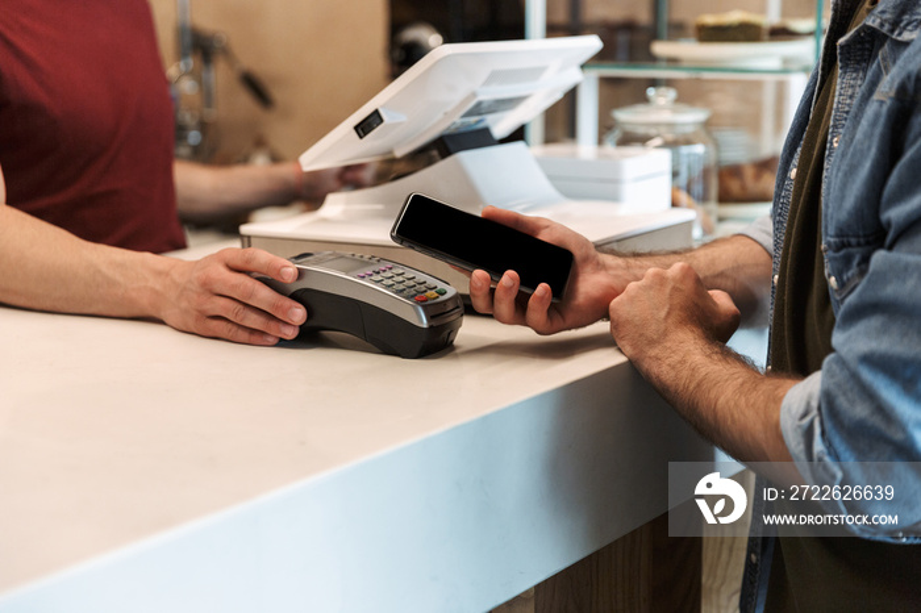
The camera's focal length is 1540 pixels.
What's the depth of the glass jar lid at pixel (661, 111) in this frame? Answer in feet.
approximately 5.8 feet
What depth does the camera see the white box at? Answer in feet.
approximately 5.0 feet
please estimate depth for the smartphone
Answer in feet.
approximately 4.1 feet
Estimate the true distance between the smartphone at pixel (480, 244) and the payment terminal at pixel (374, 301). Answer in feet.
approximately 0.3 feet
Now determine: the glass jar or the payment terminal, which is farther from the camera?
the glass jar
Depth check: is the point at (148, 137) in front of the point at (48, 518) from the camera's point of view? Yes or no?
no
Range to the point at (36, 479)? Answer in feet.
approximately 3.3 feet
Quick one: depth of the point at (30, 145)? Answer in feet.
approximately 5.4 feet
